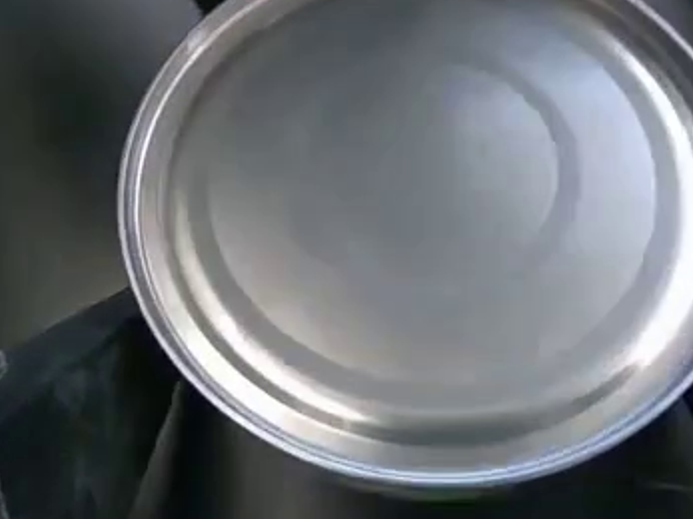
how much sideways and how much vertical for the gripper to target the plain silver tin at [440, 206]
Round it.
Left by 0.00 meters, up by 0.02 meters.
